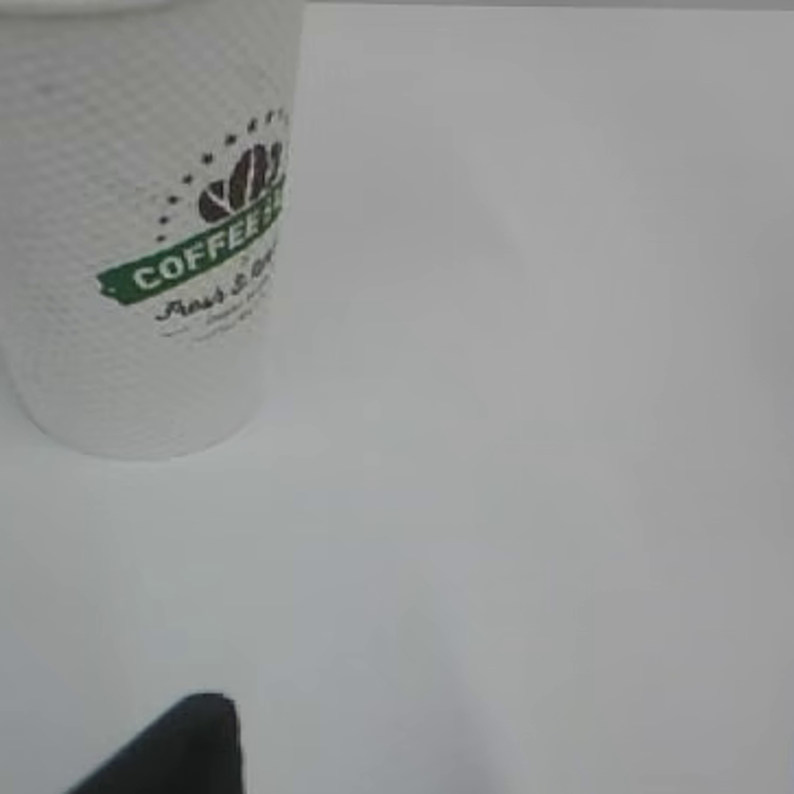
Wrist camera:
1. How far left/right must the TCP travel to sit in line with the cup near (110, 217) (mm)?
left 73 mm
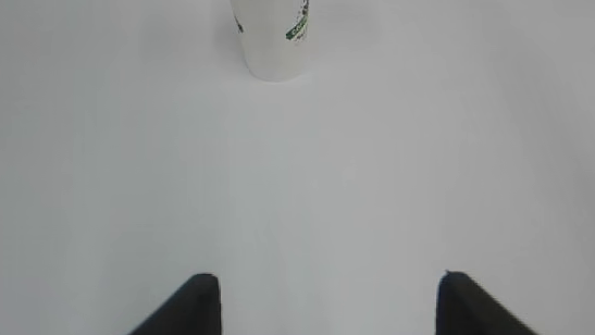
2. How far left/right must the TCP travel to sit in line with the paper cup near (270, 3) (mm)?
left 43 mm
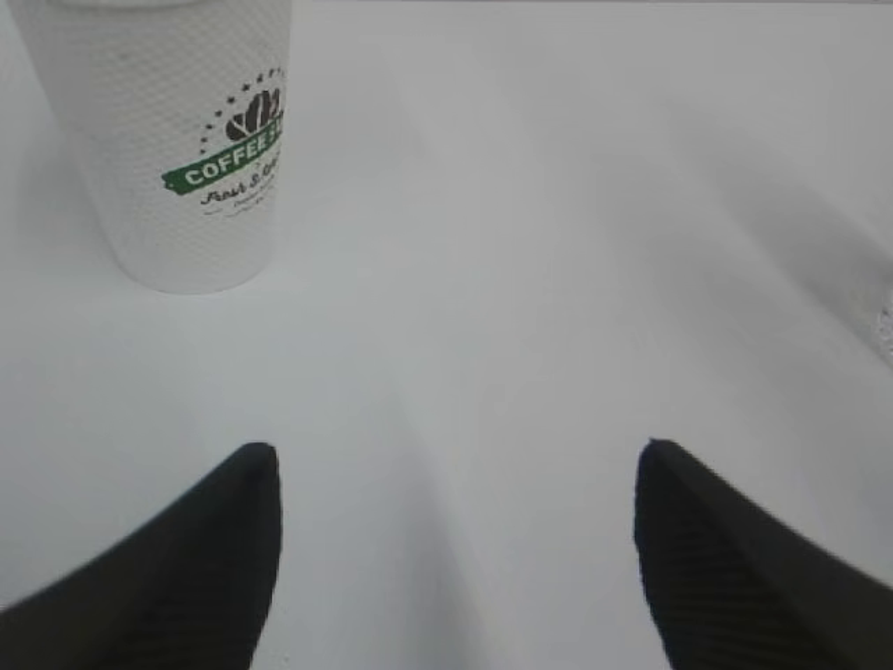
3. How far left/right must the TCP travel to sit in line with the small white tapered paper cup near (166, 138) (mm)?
left 81 mm
